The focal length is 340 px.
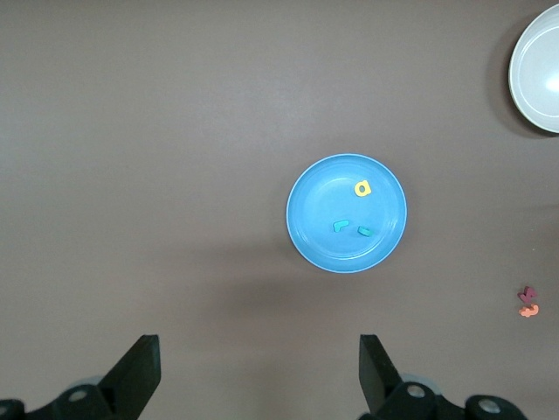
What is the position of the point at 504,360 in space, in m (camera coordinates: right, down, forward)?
(0.408, 0.270, 0.615)

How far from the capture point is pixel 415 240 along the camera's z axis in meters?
0.585

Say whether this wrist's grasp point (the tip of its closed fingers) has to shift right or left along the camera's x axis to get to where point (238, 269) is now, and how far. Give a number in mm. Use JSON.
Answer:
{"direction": "left", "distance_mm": 65}

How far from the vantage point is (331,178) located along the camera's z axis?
1.836 feet

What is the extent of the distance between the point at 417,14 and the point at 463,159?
0.802 ft

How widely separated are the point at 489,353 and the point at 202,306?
53.0 cm

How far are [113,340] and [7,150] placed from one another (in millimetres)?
375

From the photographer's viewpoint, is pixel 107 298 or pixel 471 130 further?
pixel 107 298

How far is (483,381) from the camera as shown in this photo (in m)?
0.621

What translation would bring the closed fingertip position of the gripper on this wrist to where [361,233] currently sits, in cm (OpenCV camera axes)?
(14.3, -3.0, 40.7)

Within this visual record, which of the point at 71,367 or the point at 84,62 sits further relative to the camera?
the point at 71,367

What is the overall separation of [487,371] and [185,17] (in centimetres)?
80.7

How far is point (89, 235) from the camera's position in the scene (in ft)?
1.921

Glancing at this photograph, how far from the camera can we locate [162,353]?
2.018 ft

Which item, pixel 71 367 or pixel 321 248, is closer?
pixel 321 248

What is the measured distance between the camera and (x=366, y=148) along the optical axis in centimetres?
56.3

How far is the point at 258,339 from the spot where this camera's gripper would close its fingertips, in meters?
0.476

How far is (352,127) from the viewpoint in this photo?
0.558m

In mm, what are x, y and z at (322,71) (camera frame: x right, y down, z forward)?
(65, -230, 545)

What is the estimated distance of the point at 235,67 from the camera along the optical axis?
54.4 centimetres

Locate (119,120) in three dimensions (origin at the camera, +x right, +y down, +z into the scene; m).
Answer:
(-0.270, -0.155, 0.558)

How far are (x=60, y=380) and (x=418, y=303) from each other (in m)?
0.673

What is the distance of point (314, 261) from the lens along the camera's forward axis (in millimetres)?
567

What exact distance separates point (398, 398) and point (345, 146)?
0.496 meters

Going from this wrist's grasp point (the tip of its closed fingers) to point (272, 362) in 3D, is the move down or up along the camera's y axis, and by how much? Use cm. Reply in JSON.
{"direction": "down", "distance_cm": 20.9}
